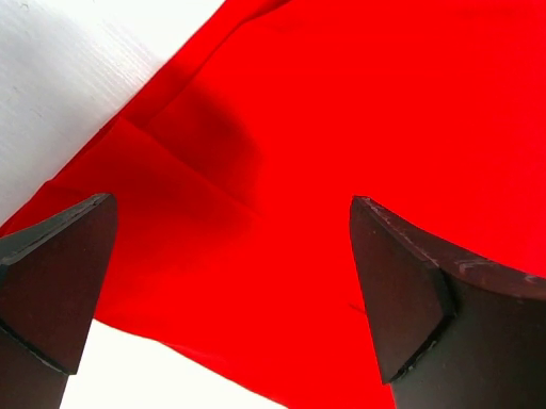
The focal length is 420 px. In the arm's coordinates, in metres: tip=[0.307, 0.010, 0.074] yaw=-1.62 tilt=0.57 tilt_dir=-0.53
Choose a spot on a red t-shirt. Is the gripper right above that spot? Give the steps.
Red t-shirt: pixel (424, 90)
Going straight down, the gripper lands at: (199, 145)
Gap right in the image ≈ 0.122 m
Gap up in the image ≈ 0.021 m
Image right, in the arm's axes = (cos(yaw), sin(yaw)) = (cos(-1.62), sin(-1.62)) = (-0.049, -0.999)
Image up, in the arm's axes = (-sin(yaw), cos(yaw)) = (0.999, -0.049)
Move = gap right * image right + gap up * image up = 0.122 * (-0.049, -0.999) + 0.021 * (0.999, -0.049) = (0.015, -0.123) m
New position = tip + move = (0.307, 0.010) + (0.015, -0.123) = (0.322, -0.113) m
Length of the move = sqrt(0.015^2 + (-0.123)^2) = 0.124 m
Lined up (within 0.02 m)? 0.124 >= 0.02, so no
